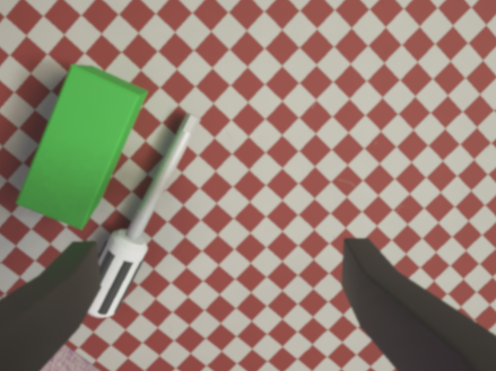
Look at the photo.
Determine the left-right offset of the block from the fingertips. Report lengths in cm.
6.9 cm to the left or so.
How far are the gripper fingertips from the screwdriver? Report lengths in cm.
The fingertips are 10.2 cm from the screwdriver.
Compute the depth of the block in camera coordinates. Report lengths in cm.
I'd estimate 21.3 cm.
